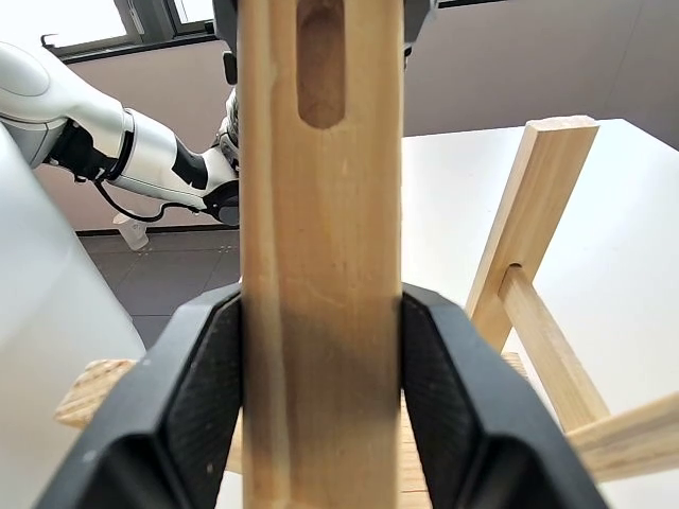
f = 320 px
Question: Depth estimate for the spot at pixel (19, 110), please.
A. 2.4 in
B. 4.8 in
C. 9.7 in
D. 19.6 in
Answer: C.

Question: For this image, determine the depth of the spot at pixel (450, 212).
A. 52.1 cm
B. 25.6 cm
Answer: A.

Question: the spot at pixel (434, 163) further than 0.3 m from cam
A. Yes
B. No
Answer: A.

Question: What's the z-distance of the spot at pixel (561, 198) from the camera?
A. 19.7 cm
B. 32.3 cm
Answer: A.

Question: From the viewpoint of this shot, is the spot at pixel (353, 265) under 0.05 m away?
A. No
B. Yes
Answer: A.

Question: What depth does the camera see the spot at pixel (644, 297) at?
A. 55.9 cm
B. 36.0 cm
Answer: B.

